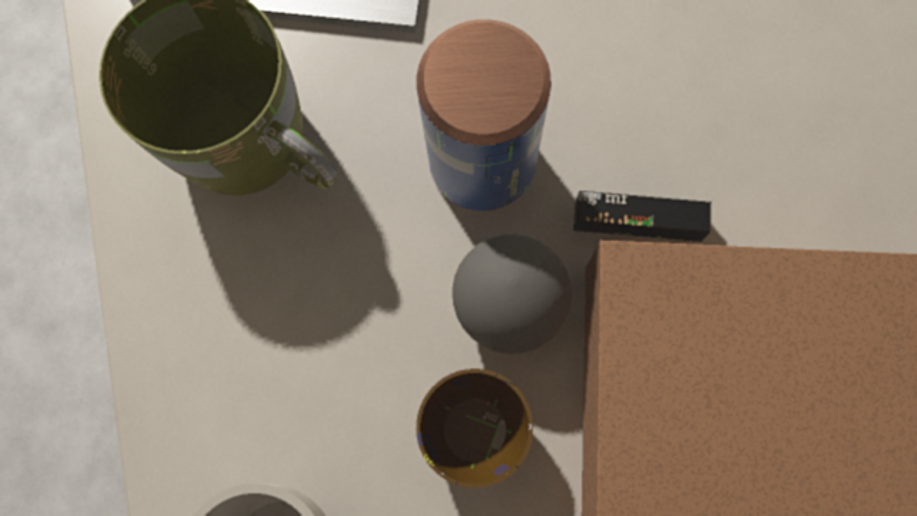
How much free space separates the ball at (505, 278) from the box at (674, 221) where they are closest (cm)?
3 cm
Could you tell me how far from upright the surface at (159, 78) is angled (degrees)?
6 degrees
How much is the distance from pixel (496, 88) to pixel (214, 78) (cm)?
22 cm
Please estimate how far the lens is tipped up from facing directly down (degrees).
13 degrees
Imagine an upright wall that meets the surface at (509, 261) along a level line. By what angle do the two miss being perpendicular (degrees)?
21 degrees
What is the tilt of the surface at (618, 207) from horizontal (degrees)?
0 degrees
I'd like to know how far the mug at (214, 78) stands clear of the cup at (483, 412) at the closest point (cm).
12 cm
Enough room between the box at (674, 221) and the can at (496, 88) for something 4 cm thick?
Nope
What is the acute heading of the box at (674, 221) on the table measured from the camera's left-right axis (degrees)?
5 degrees
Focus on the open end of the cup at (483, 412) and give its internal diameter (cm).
6 cm
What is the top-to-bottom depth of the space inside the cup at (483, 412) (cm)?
4 cm
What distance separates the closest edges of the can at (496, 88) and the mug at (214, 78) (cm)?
5 cm
